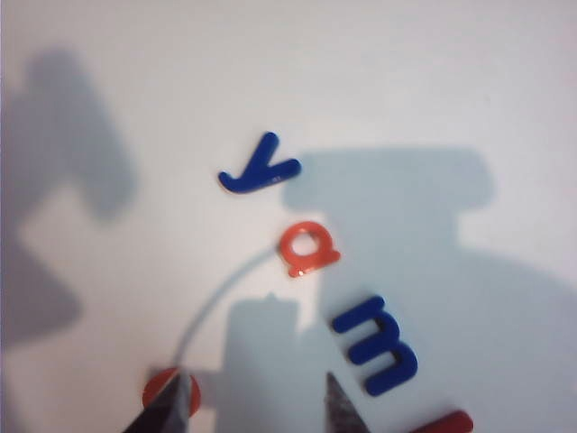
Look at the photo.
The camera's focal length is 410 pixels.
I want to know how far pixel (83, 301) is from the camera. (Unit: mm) Depth: 189mm.
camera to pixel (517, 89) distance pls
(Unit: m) 0.168m.
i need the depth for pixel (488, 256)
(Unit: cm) About 16.5cm.
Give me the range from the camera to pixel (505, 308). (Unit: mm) The camera is 162mm from pixel (505, 308).
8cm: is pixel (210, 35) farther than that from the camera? Yes.
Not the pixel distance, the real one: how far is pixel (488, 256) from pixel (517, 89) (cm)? That's roughly 6.9cm.
